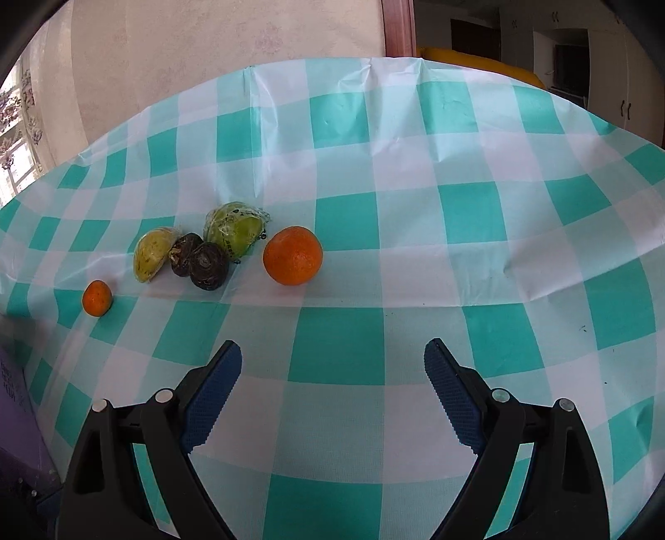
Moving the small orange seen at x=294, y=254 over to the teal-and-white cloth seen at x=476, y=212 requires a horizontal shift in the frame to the right.
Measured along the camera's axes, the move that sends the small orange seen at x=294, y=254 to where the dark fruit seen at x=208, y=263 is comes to 0.077 meters left, 0.005 meters down and 0.019 meters forward.
